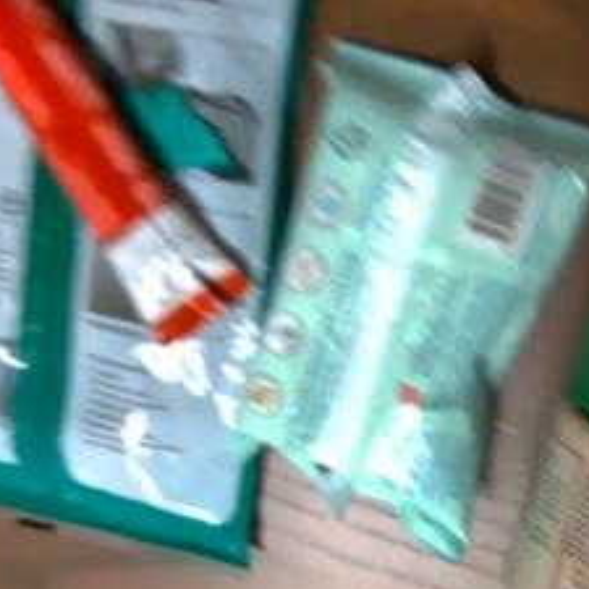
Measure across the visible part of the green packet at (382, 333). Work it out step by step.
Real size ≈ 12.0 cm
Endpoints: (319, 483), (487, 88)
Size in the image = √((487 - 319)² + (483 - 88)²) = 429 px
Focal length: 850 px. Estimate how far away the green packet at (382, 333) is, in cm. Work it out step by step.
Depth = focal length × real size / size in the image = 850 × 12.0 / 429 = 23.8 cm
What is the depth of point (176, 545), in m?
0.288
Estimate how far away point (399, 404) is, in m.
0.233
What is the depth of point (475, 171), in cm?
22.0
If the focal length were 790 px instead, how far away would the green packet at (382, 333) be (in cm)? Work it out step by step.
Depth = focal length × real size / size in the image = 790 × 12.0 / 429 = 22.1 cm
